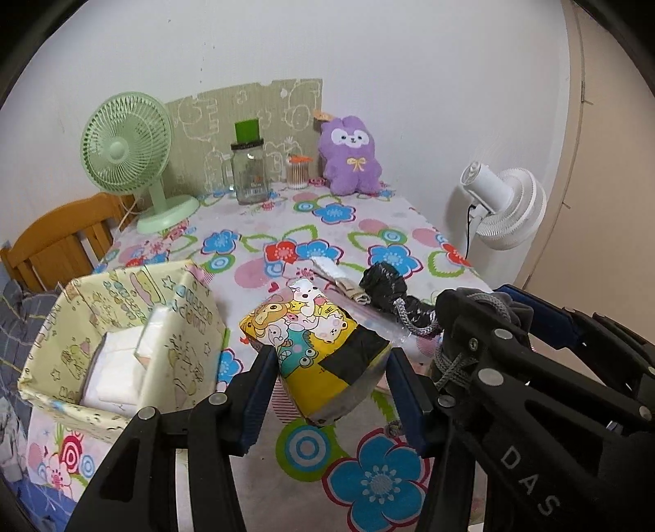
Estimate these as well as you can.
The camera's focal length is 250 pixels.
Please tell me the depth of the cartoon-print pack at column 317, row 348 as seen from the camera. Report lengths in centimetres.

About 11.3 cm.

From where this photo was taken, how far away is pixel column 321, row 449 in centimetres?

About 17.4 cm.

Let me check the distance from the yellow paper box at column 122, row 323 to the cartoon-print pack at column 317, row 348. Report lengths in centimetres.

About 26.6 cm.

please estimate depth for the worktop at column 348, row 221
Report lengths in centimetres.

About 45.0 cm.

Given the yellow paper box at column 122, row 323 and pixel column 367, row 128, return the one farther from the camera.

Pixel column 367, row 128.

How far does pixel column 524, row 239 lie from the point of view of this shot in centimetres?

About 54.8 cm.

